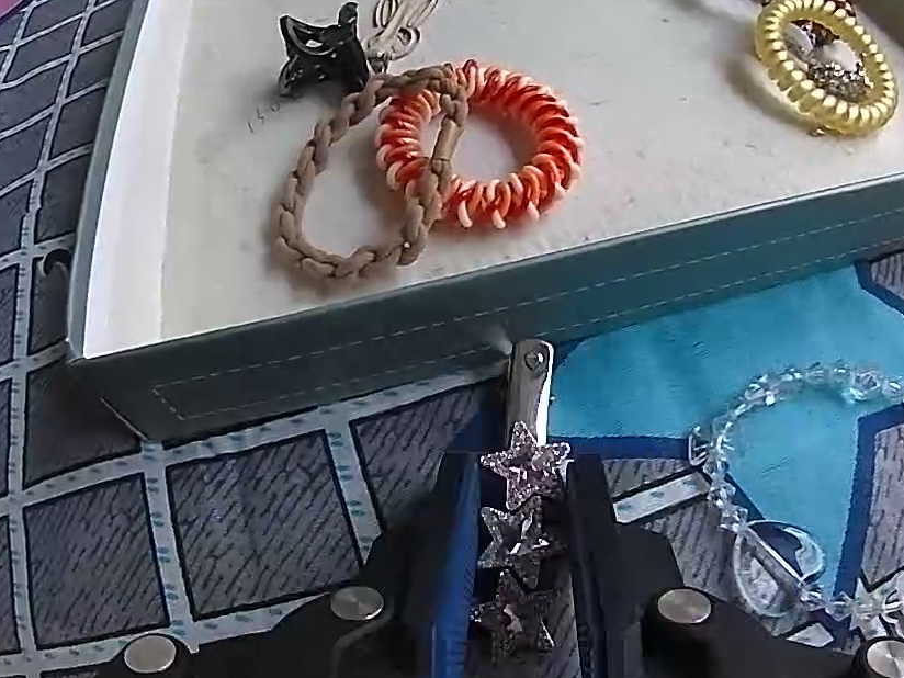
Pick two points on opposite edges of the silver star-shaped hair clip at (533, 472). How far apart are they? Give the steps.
True size ≈ 1.2 cm
Opposite edges: (511, 438), (550, 497)
Apparent size = √((550 - 511)² + (497 - 438)²) = 71 px
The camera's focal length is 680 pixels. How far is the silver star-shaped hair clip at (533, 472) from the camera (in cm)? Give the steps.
Distance = focal length × true size / apparent size = 680 × 1.2 / 71 = 11.5 cm
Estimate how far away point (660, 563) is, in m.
0.09
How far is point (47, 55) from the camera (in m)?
0.23
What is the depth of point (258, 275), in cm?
15.7
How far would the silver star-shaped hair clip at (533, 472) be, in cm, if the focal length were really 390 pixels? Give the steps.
Distance = focal length × true size / apparent size = 390 × 1.2 / 71 = 6.6 cm
